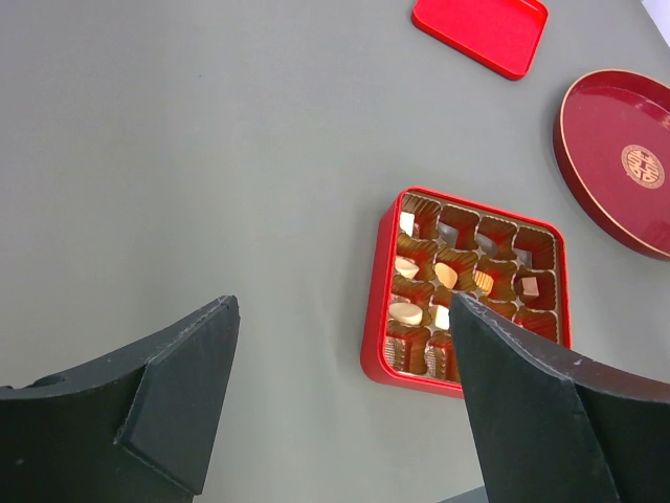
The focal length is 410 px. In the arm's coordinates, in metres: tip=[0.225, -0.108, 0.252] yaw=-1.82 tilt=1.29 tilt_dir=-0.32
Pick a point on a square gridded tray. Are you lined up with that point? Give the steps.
Square gridded tray: at (377, 326)
Going straight down, the gripper lands at: (282, 378)
Error right in the image ≈ 0.076 m
Error up in the image ≈ 0.041 m
Image right, in the arm's axes = (cos(yaw), sin(yaw)) = (cos(-1.82), sin(-1.82)) = (-0.247, -0.969)
Image up, in the arm's axes = (-sin(yaw), cos(yaw)) = (0.969, -0.247)
Move = error right · image right + error up · image up = 0.076 · (-0.247, -0.969) + 0.041 · (0.969, -0.247) = (0.021, -0.084) m
Goal = tip + move = (0.225, -0.108) + (0.021, -0.084) = (0.246, -0.192) m
Distance to move = √(0.021² + (-0.084)²) = 0.087 m
Lined up (within 0.02 m)? 0.087 ≥ 0.02, so no
